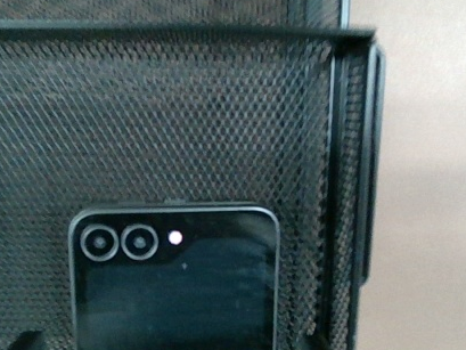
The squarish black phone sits 1.8cm from the gripper's fingertips.
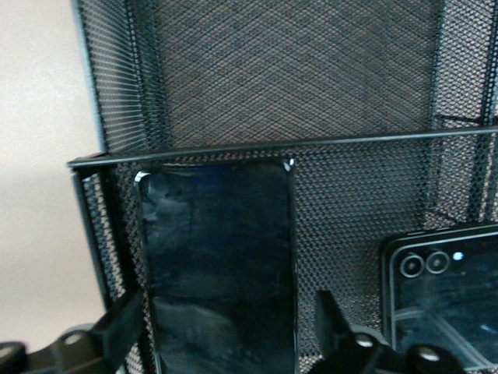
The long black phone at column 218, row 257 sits 4.4cm from the gripper's fingertips.
